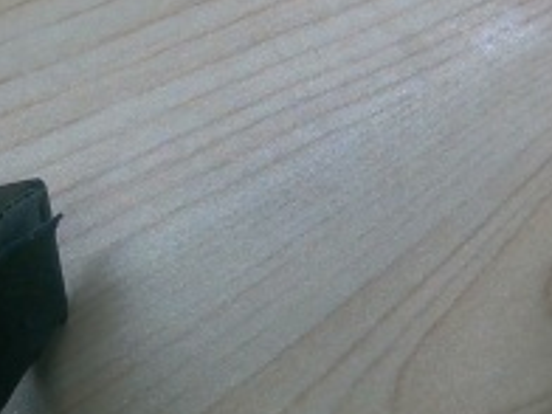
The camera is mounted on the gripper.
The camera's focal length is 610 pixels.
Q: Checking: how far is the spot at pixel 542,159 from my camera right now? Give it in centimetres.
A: 10.6
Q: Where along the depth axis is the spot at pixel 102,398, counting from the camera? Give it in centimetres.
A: 9.5
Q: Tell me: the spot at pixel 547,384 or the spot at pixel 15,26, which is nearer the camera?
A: spot at pixel 547,384
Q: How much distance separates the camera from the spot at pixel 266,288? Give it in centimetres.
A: 10.0
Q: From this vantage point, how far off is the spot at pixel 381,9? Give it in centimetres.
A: 12.0
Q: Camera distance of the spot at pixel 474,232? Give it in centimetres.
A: 10.2
